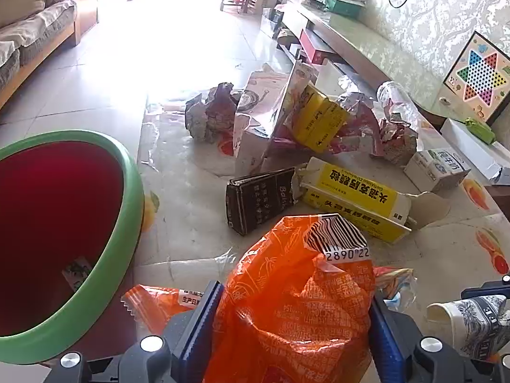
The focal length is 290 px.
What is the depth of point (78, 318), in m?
0.144
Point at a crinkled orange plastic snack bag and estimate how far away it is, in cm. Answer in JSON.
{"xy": [290, 358], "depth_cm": 8.2}
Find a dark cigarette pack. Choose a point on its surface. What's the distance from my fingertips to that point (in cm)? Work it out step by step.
Where the fingertips would meet: at (292, 292), depth ≈ 13.1 cm
Dark cigarette pack: at (262, 197), depth ≈ 24.5 cm
Forward = object depth - fingertip depth = 24.5 - 13.1 = 11.4 cm
Right of the fingertips ≈ -2.6 cm
Down from the fingertips ≈ -5.0 cm
Total distance = √(forward² + right² + down²) = √(11.4² + (-2.6)² + (-5.0)²) = 12.7 cm
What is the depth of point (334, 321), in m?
0.088
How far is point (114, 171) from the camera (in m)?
0.243
